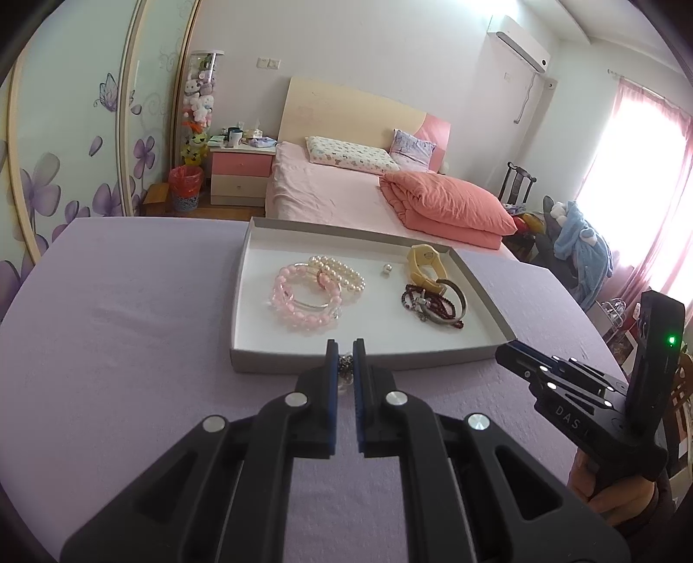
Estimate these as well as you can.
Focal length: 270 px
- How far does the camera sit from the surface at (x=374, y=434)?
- 0.06m.
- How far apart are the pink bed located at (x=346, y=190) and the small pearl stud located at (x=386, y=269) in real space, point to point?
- 1.13m.
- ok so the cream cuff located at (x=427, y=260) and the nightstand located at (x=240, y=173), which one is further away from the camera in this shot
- The nightstand.
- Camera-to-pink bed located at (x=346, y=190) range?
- 1.39m.
